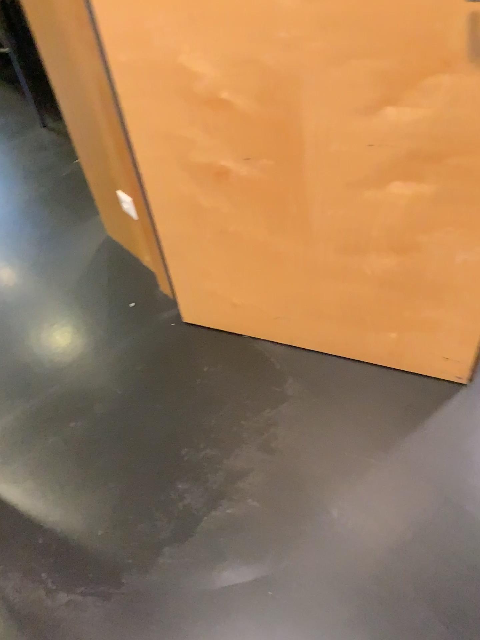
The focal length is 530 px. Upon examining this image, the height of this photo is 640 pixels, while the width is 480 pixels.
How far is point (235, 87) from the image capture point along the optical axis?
3.81 ft

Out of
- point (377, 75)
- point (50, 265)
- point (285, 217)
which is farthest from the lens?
point (50, 265)

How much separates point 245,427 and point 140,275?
32.8 inches

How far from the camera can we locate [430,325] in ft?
4.76

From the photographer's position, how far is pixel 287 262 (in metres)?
1.48

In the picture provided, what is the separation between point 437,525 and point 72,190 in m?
2.17

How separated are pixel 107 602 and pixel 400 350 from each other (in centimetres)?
102

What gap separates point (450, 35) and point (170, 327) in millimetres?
1242

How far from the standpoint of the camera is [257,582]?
124cm

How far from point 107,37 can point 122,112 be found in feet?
0.57

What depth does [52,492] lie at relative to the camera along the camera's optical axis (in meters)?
1.47

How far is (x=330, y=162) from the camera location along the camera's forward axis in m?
1.21

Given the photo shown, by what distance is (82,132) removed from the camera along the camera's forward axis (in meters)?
1.87

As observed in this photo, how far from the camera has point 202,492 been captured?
1.42 m

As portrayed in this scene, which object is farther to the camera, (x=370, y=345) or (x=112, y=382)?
(x=112, y=382)

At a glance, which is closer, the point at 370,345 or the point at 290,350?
the point at 370,345

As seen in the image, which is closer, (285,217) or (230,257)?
(285,217)

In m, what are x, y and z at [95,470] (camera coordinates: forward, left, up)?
(1.50, 0.41, -0.44)

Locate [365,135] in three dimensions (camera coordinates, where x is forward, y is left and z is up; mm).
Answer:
(1128, -269, 380)

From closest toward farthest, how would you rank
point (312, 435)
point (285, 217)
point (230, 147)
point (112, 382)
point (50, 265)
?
1. point (230, 147)
2. point (285, 217)
3. point (312, 435)
4. point (112, 382)
5. point (50, 265)

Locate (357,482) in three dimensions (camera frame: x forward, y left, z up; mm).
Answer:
(1384, -310, -442)

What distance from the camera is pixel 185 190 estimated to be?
143 cm

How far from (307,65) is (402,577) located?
1.14 m
